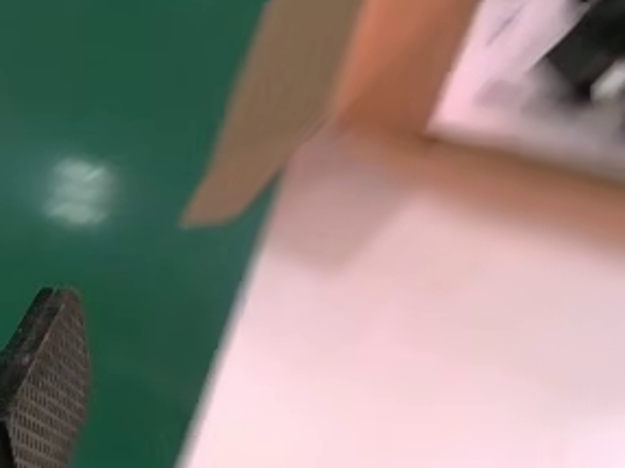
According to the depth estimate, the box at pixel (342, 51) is 35.3 centimeters from the camera.
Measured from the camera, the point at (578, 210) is 33.0 centimeters away.
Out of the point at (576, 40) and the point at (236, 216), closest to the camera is the point at (576, 40).
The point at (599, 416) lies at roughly 31.3 centimeters from the camera.
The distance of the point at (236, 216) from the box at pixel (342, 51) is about 11.8 centimeters.
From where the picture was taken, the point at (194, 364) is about 43.3 centimeters away.
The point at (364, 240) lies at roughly 38.9 centimeters from the camera.
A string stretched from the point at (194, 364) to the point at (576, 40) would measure 21.7 centimeters.
